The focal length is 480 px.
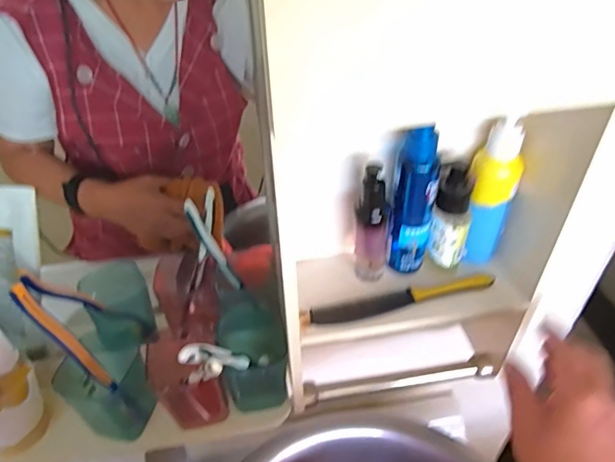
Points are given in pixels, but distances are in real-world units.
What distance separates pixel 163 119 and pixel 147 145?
4.9cm

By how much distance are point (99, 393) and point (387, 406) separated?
408mm

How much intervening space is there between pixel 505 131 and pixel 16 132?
0.693 metres

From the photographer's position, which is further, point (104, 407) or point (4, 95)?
point (4, 95)

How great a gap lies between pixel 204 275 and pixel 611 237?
0.478 meters

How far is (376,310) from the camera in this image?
17.22 inches

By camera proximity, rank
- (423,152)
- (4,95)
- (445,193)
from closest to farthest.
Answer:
(423,152) < (445,193) < (4,95)

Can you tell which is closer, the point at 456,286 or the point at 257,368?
the point at 456,286

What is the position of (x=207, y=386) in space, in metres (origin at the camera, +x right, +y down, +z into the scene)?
(-0.106, 0.164, 0.506)

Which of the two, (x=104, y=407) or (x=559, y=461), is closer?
(x=559, y=461)

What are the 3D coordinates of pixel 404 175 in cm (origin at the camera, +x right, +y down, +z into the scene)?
(8.1, -4.6, 39.8)

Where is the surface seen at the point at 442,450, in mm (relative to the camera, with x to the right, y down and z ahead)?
(167, 273, 594)

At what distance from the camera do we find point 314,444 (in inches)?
24.31

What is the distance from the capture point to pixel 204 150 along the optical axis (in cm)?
79.4

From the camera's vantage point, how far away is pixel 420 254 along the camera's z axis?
1.490 feet

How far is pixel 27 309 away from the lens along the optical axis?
16.92 inches

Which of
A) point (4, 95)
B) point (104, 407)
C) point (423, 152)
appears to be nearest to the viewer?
point (423, 152)

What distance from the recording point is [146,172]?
75.8 cm

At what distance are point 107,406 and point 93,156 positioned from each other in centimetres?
41.3

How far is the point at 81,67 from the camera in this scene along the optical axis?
0.672 meters

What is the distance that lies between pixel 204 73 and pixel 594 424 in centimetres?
67.6

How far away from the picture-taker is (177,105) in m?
0.746

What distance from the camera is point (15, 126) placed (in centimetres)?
72.3
